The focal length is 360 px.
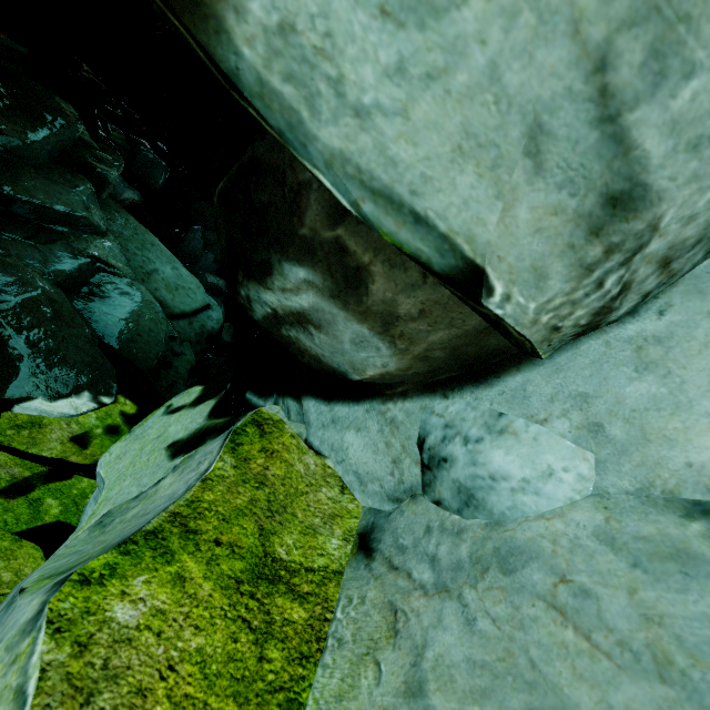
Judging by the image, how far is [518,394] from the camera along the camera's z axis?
107 centimetres

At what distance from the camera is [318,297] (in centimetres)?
102

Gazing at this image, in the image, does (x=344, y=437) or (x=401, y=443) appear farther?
(x=344, y=437)

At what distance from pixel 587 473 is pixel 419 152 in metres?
0.87

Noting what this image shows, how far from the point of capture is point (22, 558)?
12.9 feet

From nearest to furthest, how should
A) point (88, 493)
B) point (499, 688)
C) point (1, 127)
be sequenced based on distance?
point (499, 688) < point (88, 493) < point (1, 127)

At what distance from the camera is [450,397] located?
1.23 m

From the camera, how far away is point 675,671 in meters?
0.62

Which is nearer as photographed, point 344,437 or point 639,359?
point 639,359

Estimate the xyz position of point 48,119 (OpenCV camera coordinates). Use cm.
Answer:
(-925, -711, 1070)

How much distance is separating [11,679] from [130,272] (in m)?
12.3

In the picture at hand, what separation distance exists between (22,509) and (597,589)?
675cm

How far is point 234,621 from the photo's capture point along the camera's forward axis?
95cm

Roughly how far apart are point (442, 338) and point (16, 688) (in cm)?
117

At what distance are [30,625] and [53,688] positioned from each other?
17cm

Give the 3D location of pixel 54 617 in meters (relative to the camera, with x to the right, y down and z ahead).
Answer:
(-0.65, 0.57, 0.77)

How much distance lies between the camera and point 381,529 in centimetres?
130

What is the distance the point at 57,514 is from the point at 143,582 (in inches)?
232

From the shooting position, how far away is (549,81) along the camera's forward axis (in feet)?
1.58

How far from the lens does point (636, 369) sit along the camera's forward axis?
0.87 metres

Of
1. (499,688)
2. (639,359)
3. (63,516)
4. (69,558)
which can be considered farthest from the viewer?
(63,516)

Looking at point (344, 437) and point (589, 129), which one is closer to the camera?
point (589, 129)

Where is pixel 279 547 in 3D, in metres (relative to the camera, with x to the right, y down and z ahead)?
(-0.25, 0.65, 1.19)
